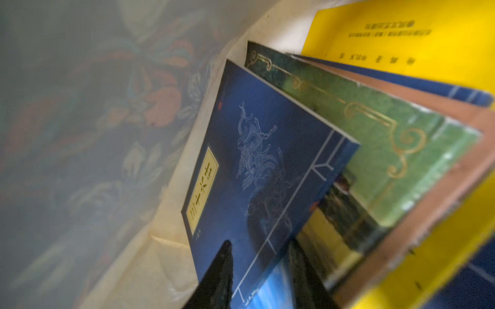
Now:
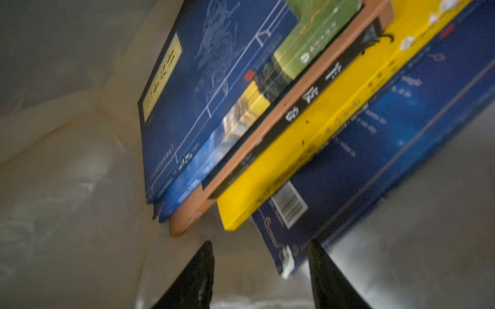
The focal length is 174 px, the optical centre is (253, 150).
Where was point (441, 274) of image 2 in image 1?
out of view
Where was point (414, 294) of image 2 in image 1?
out of view
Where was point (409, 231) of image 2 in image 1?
out of view
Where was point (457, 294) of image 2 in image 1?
out of view
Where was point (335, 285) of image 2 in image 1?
on the gripper
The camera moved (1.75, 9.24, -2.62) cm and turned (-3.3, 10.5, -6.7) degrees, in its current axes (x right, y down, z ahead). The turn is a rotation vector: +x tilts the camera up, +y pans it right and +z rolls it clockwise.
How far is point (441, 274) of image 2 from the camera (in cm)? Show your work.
Same point in image 1: out of view, so can't triangulate
Depth by eye ≈ 9.8 cm
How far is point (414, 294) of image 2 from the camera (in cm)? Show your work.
Same point in image 1: out of view, so can't triangulate
Depth by eye ≈ 10.3 cm
